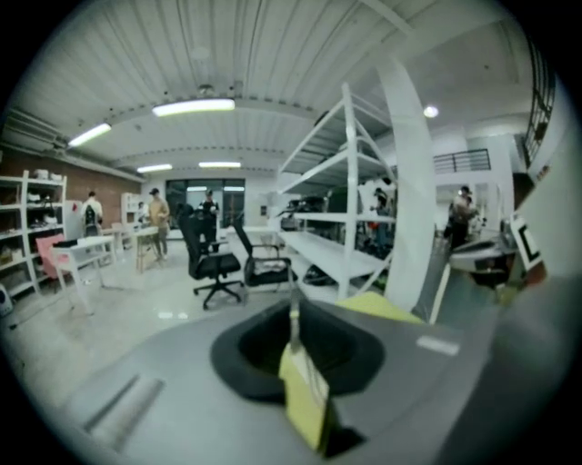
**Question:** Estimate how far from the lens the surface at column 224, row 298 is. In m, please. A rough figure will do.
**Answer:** The camera is 1.5 meters from the surface at column 224, row 298.

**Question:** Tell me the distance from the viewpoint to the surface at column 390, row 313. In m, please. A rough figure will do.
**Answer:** About 0.4 meters.

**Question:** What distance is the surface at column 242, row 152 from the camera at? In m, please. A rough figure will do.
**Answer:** About 3.4 meters.

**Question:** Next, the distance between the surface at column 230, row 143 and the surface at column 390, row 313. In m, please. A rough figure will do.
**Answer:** approx 4.1 meters

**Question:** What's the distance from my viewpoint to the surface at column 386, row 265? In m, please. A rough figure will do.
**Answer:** I'd estimate 1.0 meters.

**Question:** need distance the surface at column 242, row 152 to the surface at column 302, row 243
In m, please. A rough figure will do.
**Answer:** ~3.3 meters

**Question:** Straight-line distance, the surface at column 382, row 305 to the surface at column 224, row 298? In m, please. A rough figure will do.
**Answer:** That's roughly 1.6 meters.

